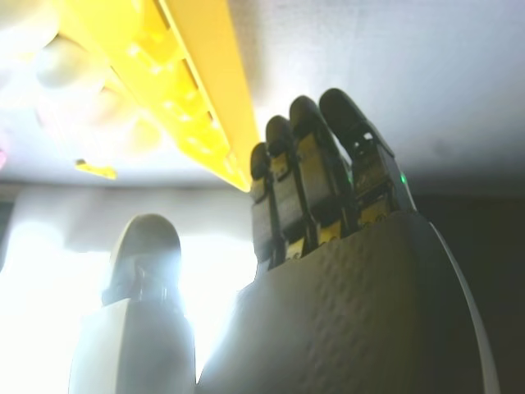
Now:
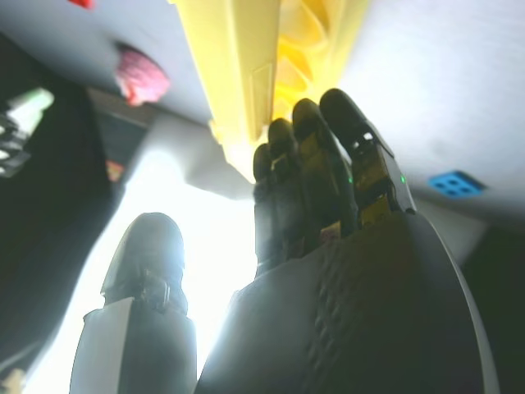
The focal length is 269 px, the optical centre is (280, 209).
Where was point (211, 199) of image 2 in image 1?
[99, 255]
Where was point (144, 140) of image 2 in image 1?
[12, 214]
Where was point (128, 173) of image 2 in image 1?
[0, 258]
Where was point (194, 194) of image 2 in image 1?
[79, 257]
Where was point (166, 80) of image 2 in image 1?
[0, 149]
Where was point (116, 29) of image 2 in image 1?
out of view
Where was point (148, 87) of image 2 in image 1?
out of view
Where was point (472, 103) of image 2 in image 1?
[262, 88]
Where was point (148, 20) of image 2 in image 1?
out of view
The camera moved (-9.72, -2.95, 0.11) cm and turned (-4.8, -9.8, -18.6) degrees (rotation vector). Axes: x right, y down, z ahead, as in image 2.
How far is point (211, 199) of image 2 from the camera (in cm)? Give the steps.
Same point in image 1: (99, 255)
Lens distortion: small
With the camera's turn undone = (99, 255) rotated by (4.8, 9.8, 18.6) degrees = (158, 182)
Disparity in x = 158 - 211 = -53 px
Pixels from centre = 158 - 280 = -122 px
Depth = (focal length * move right - pixels from centre * move ahead) / disparity = (269 * (-9.72) - (-122) * 0.11) / (-53) = (-2614.68 - (-13.42)) / (-53) = -2601.26 / (-53) = 49.1 cm
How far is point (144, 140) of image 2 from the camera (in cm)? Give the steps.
Same point in image 1: (12, 214)
Lens distortion: too large to triangulate
Estimated depth ~ 52.2 cm
